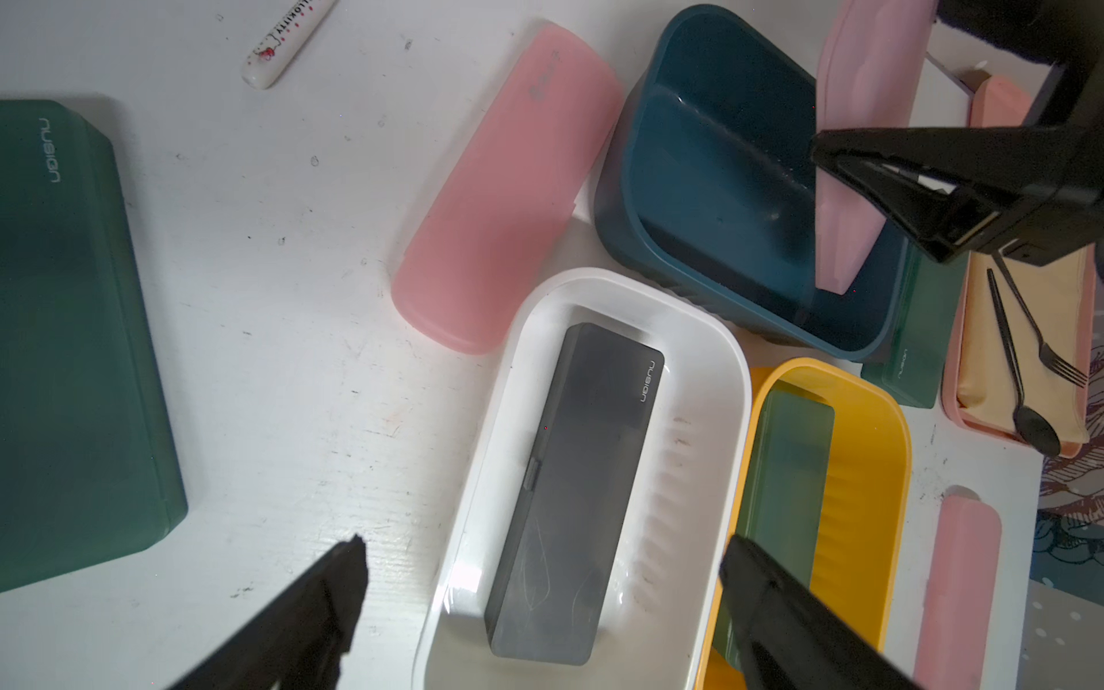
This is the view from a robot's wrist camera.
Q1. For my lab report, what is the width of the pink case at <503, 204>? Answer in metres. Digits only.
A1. 0.078

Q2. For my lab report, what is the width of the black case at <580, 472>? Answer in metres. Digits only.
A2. 0.071

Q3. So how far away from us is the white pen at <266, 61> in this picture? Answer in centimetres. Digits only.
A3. 21.3

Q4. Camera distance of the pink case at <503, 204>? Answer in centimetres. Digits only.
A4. 24.8

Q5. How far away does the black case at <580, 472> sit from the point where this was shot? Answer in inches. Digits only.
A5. 9.8

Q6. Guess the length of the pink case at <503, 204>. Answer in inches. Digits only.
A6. 8.5

